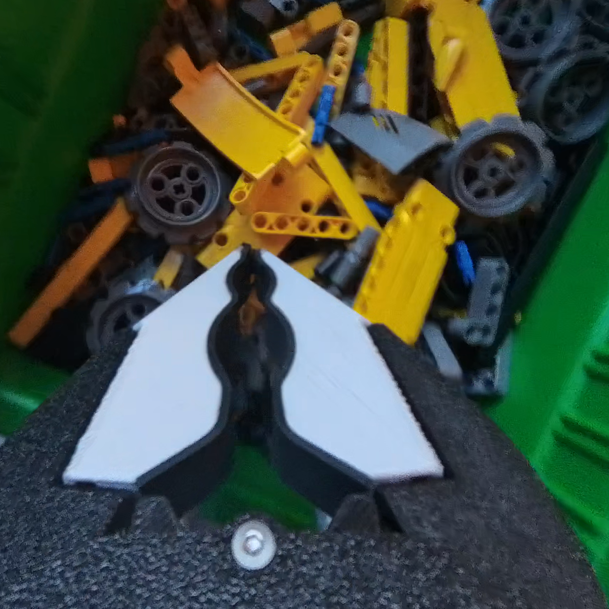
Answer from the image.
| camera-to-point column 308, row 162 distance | 6.1 in |
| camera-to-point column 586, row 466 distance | 5.2 in |
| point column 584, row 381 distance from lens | 5.6 in |
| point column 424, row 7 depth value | 6.2 in |
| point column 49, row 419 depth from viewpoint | 2.7 in |
